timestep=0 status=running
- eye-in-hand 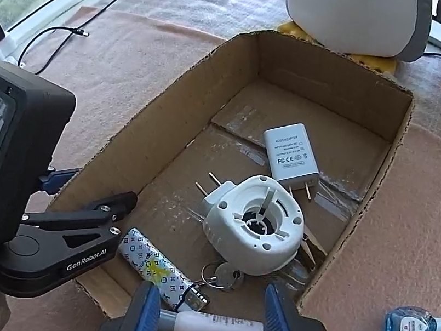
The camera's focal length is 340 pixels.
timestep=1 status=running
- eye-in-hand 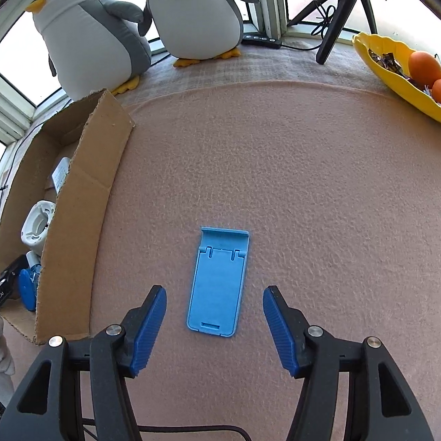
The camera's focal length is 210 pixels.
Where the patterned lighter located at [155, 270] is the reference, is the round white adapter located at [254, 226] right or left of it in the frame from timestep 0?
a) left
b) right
b)
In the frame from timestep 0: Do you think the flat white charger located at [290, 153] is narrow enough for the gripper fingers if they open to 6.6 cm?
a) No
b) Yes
b)
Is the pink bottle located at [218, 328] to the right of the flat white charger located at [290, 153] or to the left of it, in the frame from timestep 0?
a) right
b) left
b)
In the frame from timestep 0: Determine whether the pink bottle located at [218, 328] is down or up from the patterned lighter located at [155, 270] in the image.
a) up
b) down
b)
